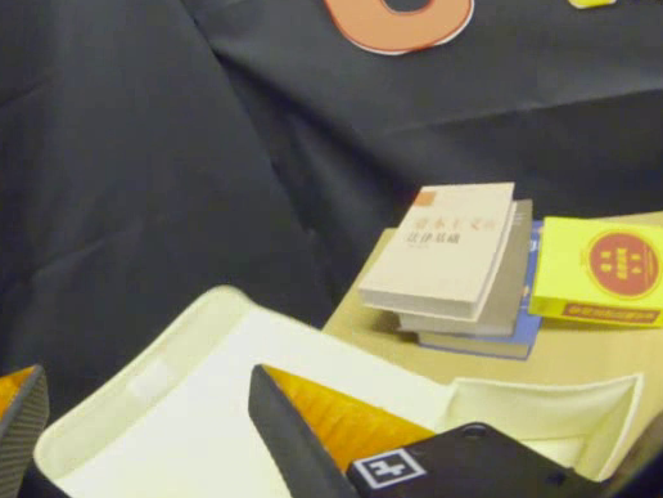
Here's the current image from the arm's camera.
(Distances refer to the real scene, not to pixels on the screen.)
Operator: distance between the point at <122, 57> and the point at <297, 299>? Roughly is fine.
Robot: ~77 cm
Operator: quick q: the point at <287, 68> farther from cam than the point at <297, 299>? Answer yes or no.
Robot: no
Operator: Which object, the point at <122, 57> or the point at <477, 229>, has more distance to the camera?
Robot: the point at <122, 57>
Operator: How far does the point at <481, 200> lie from the point of view of this shot? Roughly is fine.
Robot: ~63 cm
Operator: depth from camera for the point at <212, 191>
Roughly is fine.
Robot: ~85 cm
Operator: In this picture, how far from the camera is the point at <321, 35>? Roughly is fine.
Robot: ~73 cm
